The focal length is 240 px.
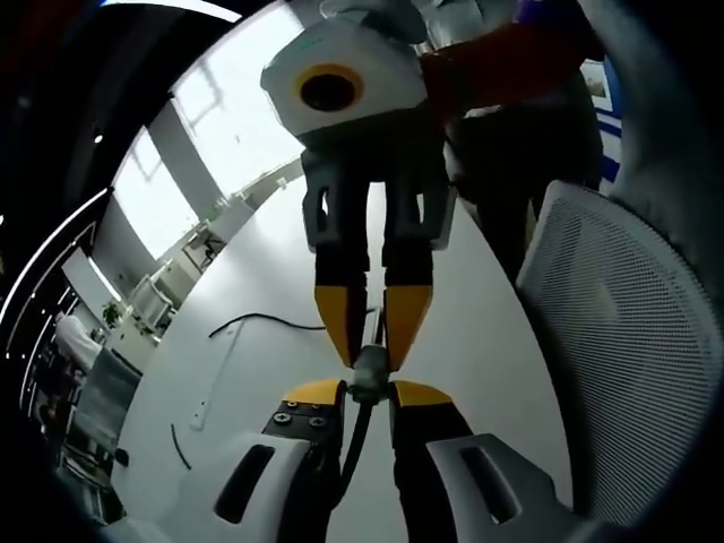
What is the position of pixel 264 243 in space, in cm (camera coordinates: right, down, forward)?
(-41.7, -12.3, 91.5)

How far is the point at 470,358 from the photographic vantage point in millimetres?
263

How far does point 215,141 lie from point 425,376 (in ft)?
10.425

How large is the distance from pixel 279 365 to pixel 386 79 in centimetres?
41.9

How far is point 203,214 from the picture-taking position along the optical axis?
9.265ft

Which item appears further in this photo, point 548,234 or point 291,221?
point 291,221

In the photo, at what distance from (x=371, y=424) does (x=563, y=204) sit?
342 mm

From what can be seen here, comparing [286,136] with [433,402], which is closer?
[433,402]

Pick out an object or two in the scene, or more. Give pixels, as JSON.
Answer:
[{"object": "black cable", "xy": [356, 434]}]

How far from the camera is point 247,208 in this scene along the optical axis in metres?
1.637

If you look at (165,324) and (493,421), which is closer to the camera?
(493,421)

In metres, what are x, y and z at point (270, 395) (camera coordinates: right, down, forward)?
(-0.156, 0.200, 0.335)

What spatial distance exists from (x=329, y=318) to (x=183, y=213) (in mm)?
4034

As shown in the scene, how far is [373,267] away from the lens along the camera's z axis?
484 millimetres

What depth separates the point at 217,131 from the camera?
2.067 m

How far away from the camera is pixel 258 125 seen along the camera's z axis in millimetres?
2038

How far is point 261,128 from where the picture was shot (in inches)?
81.33

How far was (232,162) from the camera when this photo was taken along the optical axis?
233.5 cm
